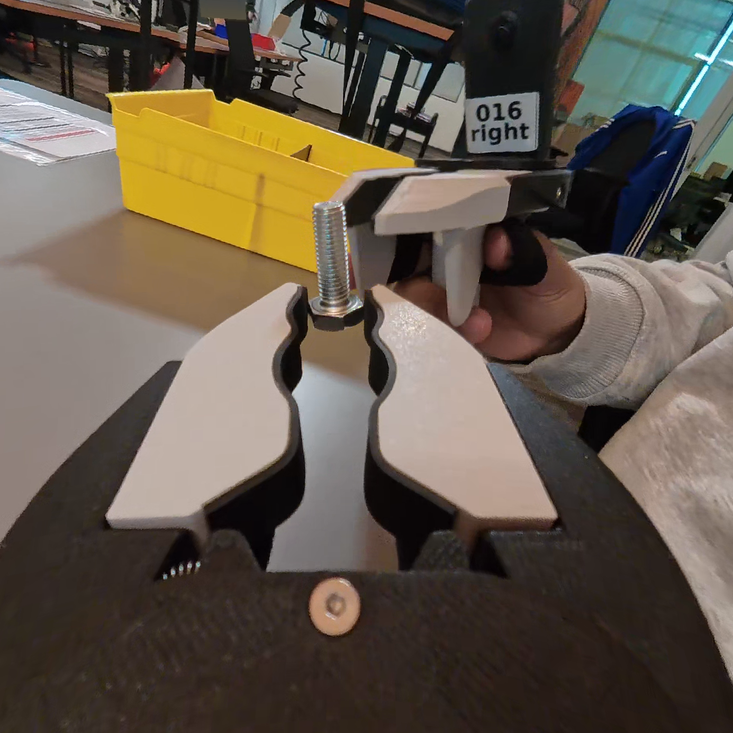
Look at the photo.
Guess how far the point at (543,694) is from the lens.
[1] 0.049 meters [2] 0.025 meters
1

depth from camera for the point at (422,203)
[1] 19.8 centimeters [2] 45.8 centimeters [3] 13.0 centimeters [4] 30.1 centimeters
3

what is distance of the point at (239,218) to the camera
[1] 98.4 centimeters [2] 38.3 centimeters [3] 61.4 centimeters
2

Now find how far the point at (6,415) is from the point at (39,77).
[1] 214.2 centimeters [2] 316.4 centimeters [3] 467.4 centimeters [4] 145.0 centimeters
3

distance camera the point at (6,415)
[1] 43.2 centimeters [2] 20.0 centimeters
2

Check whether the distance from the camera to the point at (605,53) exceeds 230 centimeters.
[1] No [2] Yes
2

